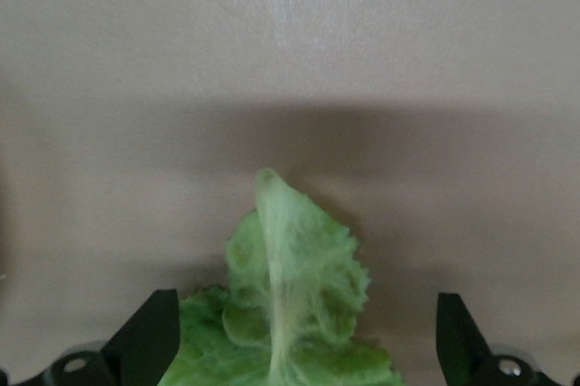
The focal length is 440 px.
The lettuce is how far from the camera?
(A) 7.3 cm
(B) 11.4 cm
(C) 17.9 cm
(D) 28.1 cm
C
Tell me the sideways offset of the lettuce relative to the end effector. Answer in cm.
1.9 cm to the left
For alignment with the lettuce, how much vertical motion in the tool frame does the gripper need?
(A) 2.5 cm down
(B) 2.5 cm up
A
